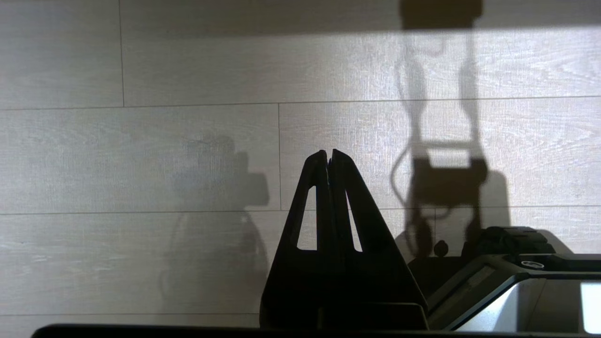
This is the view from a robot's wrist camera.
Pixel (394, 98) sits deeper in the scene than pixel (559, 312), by 231 mm.
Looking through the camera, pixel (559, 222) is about 553 mm away.
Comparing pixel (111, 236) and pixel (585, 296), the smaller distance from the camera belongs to pixel (585, 296).
